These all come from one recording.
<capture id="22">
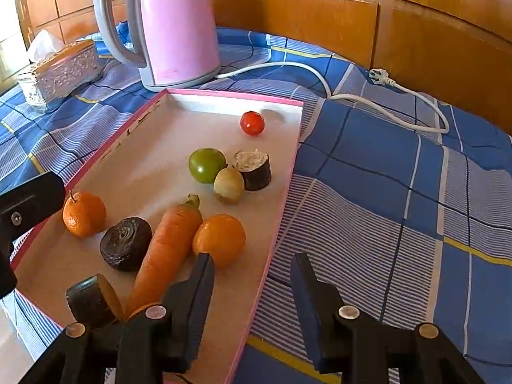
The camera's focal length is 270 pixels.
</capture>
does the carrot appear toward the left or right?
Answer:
left
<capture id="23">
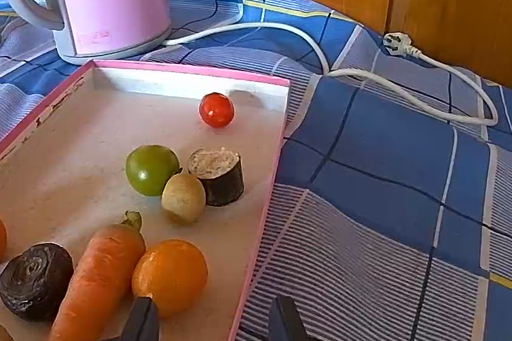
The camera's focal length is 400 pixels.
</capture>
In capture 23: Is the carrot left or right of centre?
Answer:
left
